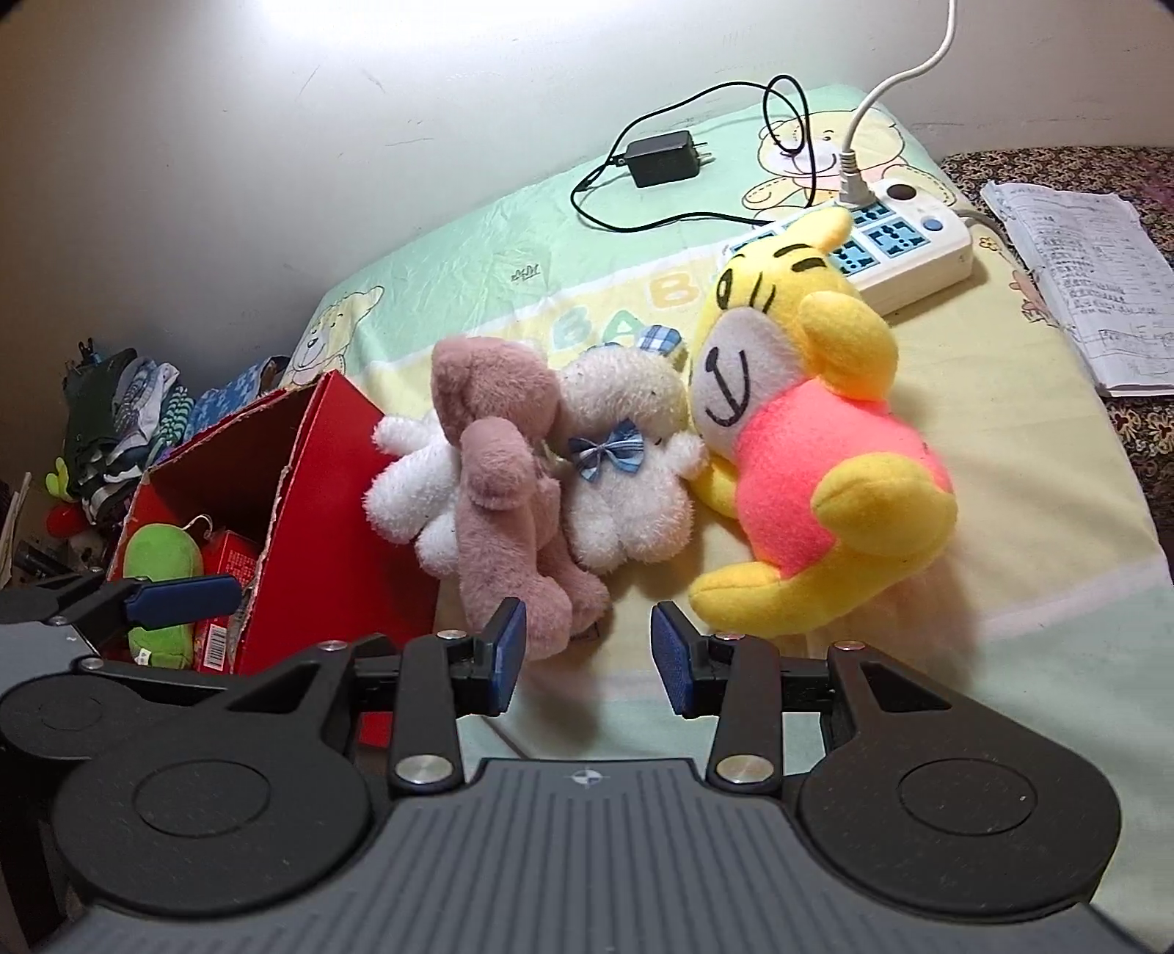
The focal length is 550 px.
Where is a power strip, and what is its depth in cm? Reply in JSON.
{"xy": [907, 249], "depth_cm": 27.0}
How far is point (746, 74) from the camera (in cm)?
46.3
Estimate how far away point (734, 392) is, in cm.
22.5
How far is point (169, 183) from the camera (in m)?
0.521
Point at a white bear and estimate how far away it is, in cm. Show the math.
Position in the image: (621, 422)
Edges: (605, 345), (650, 562)
Apparent size = sqrt((650 - 605)**2 + (562 - 345)**2) = 222 px
Physical size ~ 11.2 cm
Distance from the camera = focal length * physical size / apparent size = 550 * 11.2 / 222 = 27.7 cm
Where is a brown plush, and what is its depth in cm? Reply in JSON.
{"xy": [495, 395], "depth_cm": 24.4}
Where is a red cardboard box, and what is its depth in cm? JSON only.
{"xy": [250, 459], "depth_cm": 35.2}
